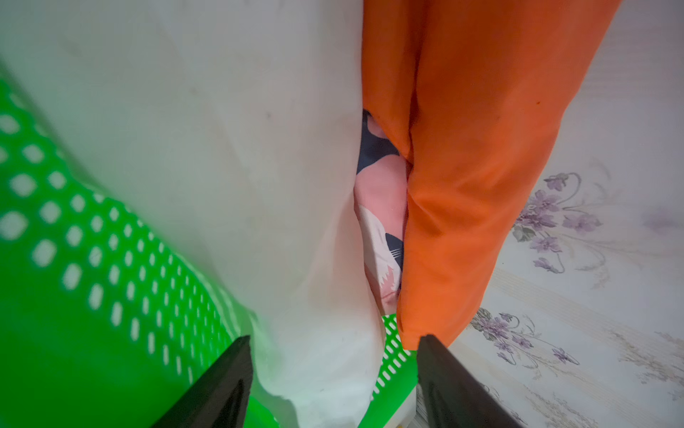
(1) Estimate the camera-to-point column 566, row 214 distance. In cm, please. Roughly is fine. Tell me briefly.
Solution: It's 21 cm away.
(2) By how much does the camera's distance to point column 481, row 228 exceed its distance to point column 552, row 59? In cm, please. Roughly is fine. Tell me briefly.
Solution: It's 4 cm farther away.
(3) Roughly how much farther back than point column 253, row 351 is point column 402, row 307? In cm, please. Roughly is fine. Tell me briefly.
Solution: Roughly 9 cm.
